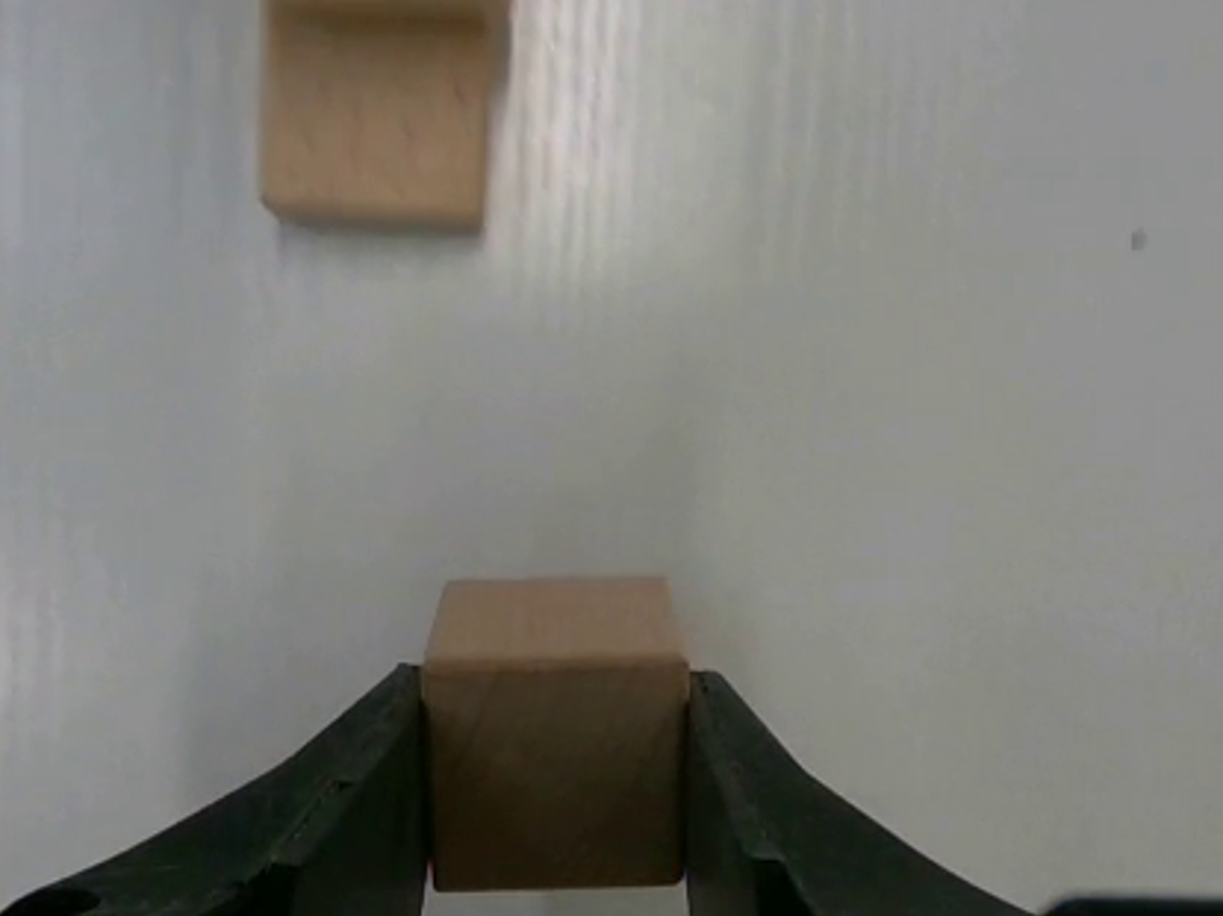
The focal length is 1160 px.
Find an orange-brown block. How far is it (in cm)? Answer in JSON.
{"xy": [555, 681], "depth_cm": 12.9}
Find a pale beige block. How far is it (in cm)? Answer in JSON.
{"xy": [378, 107], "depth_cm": 15.1}
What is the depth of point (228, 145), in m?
0.163
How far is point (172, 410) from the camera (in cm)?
17.0
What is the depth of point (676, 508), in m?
0.177
